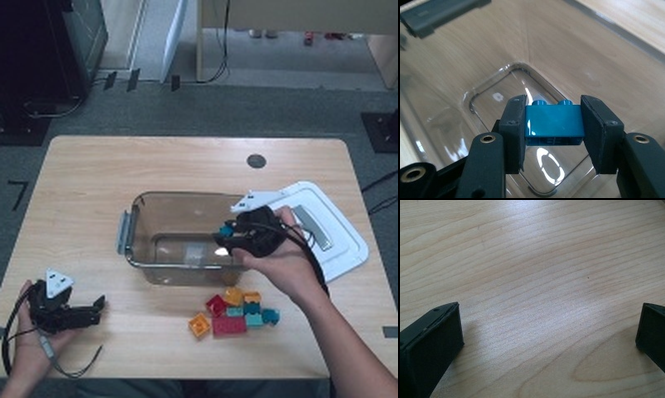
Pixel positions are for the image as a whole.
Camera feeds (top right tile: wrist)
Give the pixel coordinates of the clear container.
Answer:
[466,77]

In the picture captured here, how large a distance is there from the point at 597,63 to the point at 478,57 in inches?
7.69

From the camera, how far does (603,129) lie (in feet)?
0.238

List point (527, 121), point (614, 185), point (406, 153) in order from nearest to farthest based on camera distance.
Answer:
1. point (527, 121)
2. point (614, 185)
3. point (406, 153)

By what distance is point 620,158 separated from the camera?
0.071m

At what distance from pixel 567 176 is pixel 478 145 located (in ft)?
0.560

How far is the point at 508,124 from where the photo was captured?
0.075 metres

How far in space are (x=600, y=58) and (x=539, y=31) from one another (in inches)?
4.68

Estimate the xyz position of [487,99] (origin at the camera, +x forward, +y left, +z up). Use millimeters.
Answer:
(265, 66, -1)

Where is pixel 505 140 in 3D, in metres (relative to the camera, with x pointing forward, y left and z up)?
(0.076, 0.011, -0.017)

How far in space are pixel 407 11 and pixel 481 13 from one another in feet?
0.686

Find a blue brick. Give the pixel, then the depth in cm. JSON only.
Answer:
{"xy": [554, 125], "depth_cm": 9.7}

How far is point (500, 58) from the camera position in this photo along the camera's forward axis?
0.302m

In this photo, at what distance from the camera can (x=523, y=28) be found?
33.3cm

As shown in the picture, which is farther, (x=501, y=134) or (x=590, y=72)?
(x=590, y=72)

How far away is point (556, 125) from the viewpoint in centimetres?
9.7

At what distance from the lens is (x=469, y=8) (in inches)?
7.95

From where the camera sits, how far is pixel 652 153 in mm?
59

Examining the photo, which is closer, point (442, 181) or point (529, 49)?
point (442, 181)
